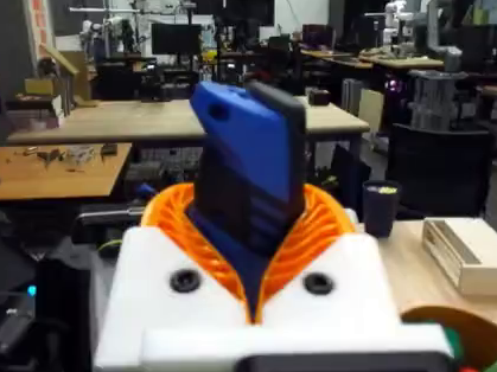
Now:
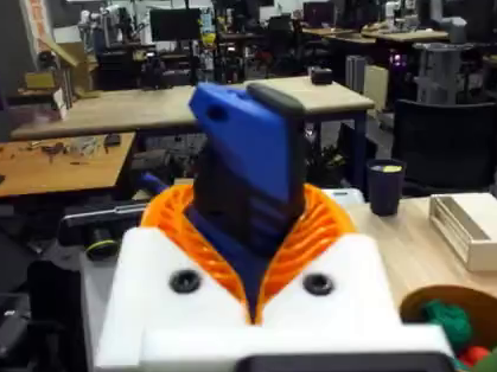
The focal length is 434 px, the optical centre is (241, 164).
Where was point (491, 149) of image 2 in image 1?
[483, 177]
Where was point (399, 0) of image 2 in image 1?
[396, 27]
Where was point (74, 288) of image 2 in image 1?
[81, 288]
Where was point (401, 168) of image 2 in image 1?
[396, 190]
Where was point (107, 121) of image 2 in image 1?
[104, 130]
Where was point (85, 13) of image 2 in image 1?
[87, 23]
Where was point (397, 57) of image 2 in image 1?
[393, 83]
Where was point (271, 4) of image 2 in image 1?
[271, 24]
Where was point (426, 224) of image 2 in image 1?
[419, 247]
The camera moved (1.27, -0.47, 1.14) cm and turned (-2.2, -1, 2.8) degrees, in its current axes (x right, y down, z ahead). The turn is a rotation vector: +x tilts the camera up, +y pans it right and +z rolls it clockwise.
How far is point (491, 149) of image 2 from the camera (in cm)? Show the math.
Match in image 1: (483, 177)
Lens distortion: small
Without the rotation = (483, 177) rotated by (2.2, 1, -2.8) degrees = (493, 148)
Shift in x = 493 - 491 = 2 px, too small to triangulate
Depth ~ 186.0 cm
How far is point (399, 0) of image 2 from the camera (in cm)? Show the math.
Match in image 1: (396, 27)
Lens distortion: small
Without the rotation = (396, 27) rotated by (2.2, 1, -2.8) degrees = (399, 0)
Shift in x = 399 - 399 = 0 px, too small to triangulate
Depth ~ 512.1 cm
